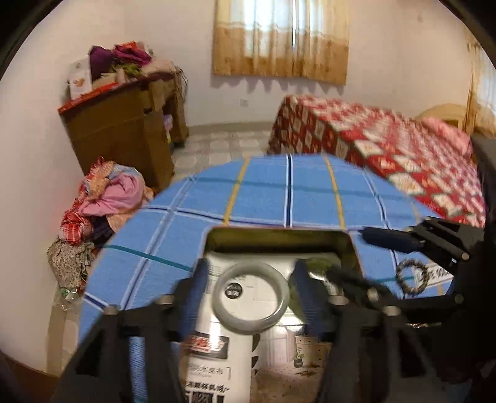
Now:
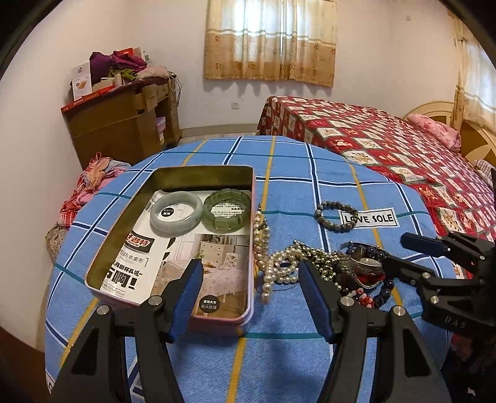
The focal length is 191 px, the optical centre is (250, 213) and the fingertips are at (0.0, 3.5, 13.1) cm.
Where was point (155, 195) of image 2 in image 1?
[207, 262]
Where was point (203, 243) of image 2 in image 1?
[299, 338]
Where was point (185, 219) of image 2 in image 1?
[274, 312]
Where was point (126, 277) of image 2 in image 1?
[209, 396]
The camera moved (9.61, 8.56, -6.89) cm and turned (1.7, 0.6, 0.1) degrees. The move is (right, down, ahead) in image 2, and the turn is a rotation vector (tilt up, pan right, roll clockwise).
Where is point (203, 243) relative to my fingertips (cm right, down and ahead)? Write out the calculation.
Match in image 1: (299, 338)
Lens distortion: too large to triangulate
Depth by eye ≈ 21.0 cm
Right of the camera ≈ -5.3 cm
Down from the camera ≈ 3.4 cm
From the fingertips = (right, down, depth) − fingertips = (-5.3, 3.4, 21.0) − (0.0, 3.5, 13.1) = (-5.3, -0.1, 7.9) cm
Would the fingertips close on that exact spot? no
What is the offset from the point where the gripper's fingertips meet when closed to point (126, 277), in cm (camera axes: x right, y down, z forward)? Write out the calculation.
Match in image 1: (209, 396)
Lens distortion: too large to triangulate
Depth by eye ≈ 16.4 cm
Right of the camera ≈ -13.1 cm
Down from the camera ≈ 6.8 cm
From the fingertips = (right, down, depth) − fingertips = (-13.1, 6.8, 16.4) − (0.0, 3.5, 13.1) = (-13.1, 3.3, 3.3) cm
Would the fingertips close on that exact spot? no
